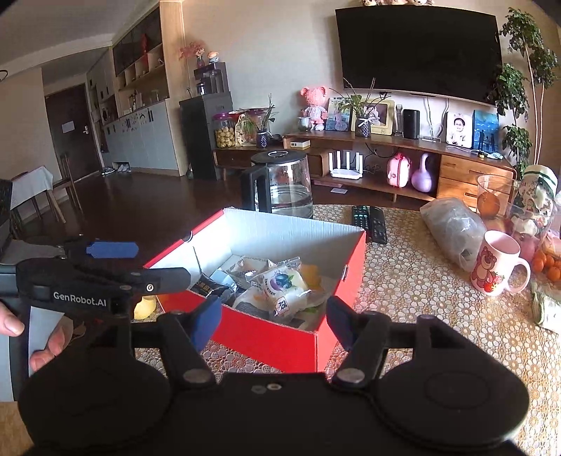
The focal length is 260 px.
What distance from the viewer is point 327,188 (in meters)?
2.061

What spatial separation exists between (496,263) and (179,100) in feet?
10.443

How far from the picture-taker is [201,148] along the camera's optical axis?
251.6 cm

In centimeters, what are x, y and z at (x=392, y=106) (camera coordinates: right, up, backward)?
(85.2, 97.7, -159.2)

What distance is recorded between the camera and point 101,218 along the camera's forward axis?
7.621 ft

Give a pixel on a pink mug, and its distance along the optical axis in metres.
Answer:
[498,267], 0.323 metres

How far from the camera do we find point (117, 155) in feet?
12.782

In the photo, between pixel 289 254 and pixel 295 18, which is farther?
pixel 295 18

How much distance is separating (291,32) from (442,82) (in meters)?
1.285

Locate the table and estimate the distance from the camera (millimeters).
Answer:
(421, 281), 424 millimeters

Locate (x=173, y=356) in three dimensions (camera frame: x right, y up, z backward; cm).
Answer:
(-2.8, -3.2, -6.3)

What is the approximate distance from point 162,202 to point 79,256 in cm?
242.6

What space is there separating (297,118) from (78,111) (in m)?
4.675

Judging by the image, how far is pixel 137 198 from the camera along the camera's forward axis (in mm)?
2646

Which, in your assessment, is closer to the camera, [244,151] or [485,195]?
[485,195]

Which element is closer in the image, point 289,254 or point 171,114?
point 289,254

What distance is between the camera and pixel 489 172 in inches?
44.18

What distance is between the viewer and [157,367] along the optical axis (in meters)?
0.323

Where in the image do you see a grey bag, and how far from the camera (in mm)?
(452, 228), 441 mm

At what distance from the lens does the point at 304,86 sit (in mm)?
1918
